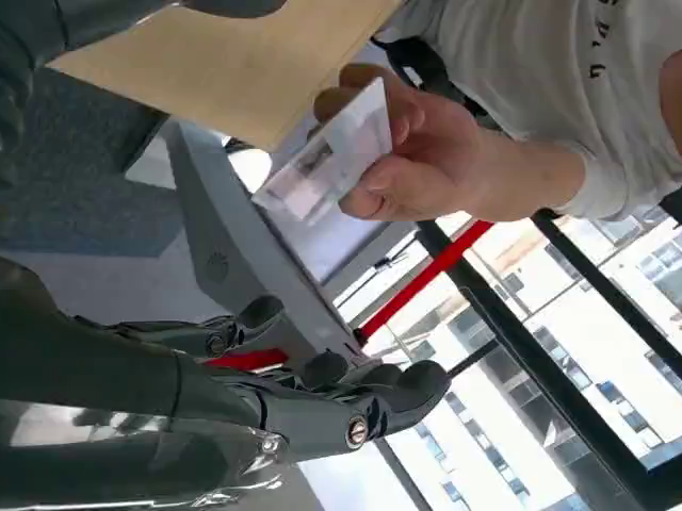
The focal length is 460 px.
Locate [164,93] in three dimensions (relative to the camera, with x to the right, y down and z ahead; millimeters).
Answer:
(-184, -169, 473)

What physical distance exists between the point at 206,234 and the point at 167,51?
96.3 centimetres

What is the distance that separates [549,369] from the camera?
114.34 inches

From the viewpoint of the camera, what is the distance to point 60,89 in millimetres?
1175

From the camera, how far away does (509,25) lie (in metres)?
0.761

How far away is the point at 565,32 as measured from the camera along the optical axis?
71.2 cm

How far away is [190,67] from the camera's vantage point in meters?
0.468

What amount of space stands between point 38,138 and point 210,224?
0.521m

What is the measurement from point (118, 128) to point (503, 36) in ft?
3.664

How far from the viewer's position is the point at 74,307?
194.1 cm

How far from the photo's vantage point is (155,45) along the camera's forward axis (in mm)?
426

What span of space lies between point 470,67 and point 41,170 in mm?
1228

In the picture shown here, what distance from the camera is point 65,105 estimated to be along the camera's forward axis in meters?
1.216

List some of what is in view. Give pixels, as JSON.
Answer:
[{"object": "card", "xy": [324, 160]}]

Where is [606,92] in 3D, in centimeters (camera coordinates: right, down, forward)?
(40.1, -24.7, 70.6)
